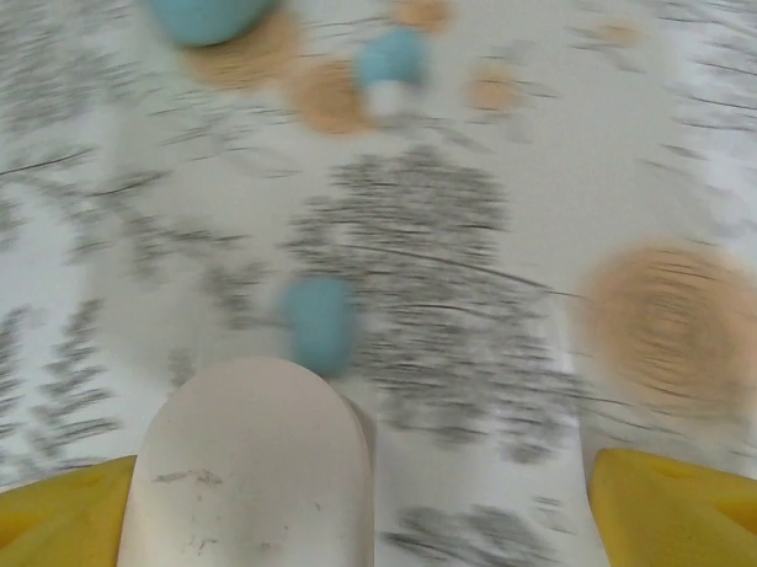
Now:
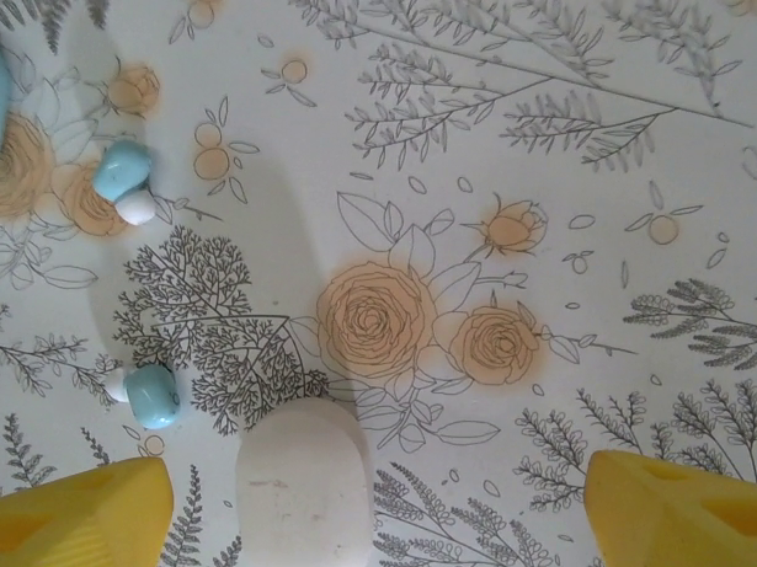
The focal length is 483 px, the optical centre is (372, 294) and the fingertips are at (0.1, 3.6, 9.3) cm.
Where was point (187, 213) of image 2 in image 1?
[433, 134]
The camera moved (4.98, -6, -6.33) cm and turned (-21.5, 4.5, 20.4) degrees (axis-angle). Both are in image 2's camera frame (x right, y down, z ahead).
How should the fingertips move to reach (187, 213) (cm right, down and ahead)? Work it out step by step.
Match in image 1: (433, 134)
Lens distortion: small
Corrected for the turn = (433, 134) rotated by (21.5, -4.5, -20.4) degrees = (294, -112)
Parallax in y = -112 − 213 = -325 px
Pixels from centre = -112 − 294 = -406 px
Depth = (focal length × move down − pixels from centre × move ahead) / parallax = (483 × (-6) − (-406) × (-6.33)) / (-325) = (-2898 − 2569.98) / (-325) = -5467.98 / (-325) = 16.8 cm
Right of the camera = (x − centre x) × depth / focal length = (187 − 372) × 16.8 / 483 = -6.4 cm
Down from the camera = (y − centre y) × depth / focal length = (213 − 294) × 16.8 / 483 = -2.8 cm
From the fingertips = (right, down, depth) − fingertips = (-6.4, -2.8, 16.8) − (0.1, 3.6, 9.3) = (-6.5, -6.4, 7.5) cm
Is that point where the fingertips would close? no
